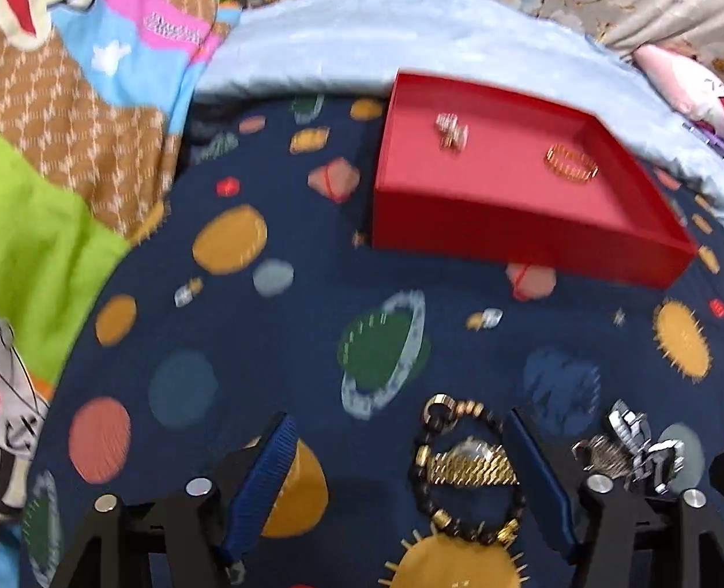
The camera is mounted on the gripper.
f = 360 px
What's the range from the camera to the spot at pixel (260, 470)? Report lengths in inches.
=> Somewhere near 3.2 inches.
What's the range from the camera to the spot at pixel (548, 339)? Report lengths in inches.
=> Somewhere near 7.2 inches.
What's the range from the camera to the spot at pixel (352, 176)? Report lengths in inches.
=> Somewhere near 10.7 inches.
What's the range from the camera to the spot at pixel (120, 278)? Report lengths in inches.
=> Somewhere near 8.2 inches.
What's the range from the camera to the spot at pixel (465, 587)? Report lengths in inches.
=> Somewhere near 4.2 inches.
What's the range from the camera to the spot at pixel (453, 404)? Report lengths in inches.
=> Somewhere near 6.3 inches.
